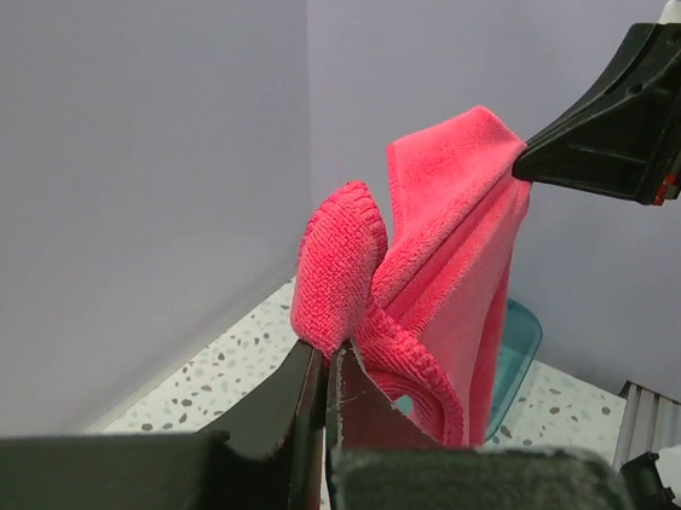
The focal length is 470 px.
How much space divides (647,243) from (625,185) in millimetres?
533

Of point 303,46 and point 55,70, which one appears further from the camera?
point 303,46

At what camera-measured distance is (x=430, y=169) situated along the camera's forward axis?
0.851ft

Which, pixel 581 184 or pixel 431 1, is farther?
pixel 431 1

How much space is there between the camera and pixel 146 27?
62.9cm

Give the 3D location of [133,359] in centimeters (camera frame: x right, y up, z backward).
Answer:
(-35.4, -17.9, -81.2)

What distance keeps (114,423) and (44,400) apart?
0.12 meters

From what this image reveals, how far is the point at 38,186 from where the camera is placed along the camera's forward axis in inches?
22.97

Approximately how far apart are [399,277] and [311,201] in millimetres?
946

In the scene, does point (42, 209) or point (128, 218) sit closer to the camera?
point (42, 209)

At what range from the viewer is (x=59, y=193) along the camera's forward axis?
23.95 inches

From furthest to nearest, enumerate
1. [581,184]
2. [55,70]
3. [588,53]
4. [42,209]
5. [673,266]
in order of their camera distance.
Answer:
1. [673,266]
2. [588,53]
3. [42,209]
4. [55,70]
5. [581,184]

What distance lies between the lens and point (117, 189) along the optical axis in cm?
67.5

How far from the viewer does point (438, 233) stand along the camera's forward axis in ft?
0.64

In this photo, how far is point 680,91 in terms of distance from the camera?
0.26 m

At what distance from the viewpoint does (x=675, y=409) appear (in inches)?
31.64

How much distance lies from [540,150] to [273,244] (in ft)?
2.65

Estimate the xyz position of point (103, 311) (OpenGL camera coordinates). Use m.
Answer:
(-0.363, -0.086, -0.727)

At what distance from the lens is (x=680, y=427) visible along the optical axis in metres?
0.77

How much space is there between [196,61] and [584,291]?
2.467 ft

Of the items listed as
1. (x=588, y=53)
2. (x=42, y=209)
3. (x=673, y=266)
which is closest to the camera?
(x=42, y=209)

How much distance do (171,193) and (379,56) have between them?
43.9cm

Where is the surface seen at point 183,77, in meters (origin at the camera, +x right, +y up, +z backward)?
(-0.232, 0.262, -0.703)
